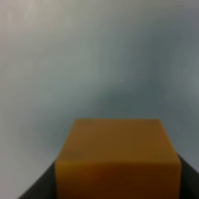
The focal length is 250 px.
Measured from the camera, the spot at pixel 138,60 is 173 mm away.
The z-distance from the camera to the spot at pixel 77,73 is 171 mm.
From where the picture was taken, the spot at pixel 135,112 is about 186 mm away.
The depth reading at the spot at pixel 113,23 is 164 mm.
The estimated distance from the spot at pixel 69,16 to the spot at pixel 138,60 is 53 mm.
